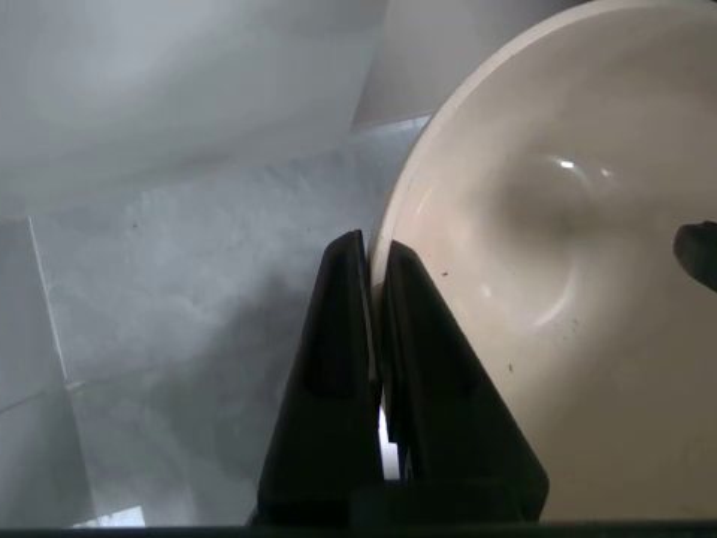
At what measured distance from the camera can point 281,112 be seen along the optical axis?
1.438 ft

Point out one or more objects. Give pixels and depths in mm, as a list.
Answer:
- grey floor [188, 299]: 682 mm

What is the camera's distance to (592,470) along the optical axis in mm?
154

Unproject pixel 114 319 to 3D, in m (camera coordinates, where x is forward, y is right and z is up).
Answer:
(0.668, -0.345, -0.071)

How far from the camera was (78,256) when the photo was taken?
0.662 m

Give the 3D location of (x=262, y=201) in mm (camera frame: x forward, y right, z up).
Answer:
(696, -139, 97)

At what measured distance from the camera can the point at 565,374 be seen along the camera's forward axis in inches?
6.81

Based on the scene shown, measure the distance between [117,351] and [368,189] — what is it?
0.428 meters

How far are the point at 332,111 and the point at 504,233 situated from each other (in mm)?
334

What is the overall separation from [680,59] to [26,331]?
2.303ft

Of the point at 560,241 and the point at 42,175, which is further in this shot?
the point at 42,175

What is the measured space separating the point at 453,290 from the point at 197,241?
1.902 feet

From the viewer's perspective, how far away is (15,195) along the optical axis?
1.597 feet

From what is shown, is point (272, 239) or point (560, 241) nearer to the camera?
point (560, 241)

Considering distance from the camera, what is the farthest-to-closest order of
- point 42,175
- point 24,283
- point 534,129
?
point 24,283, point 42,175, point 534,129

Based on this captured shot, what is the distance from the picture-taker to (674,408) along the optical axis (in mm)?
159

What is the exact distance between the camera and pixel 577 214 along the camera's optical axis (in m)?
0.172

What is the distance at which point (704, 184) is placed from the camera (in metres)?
0.157
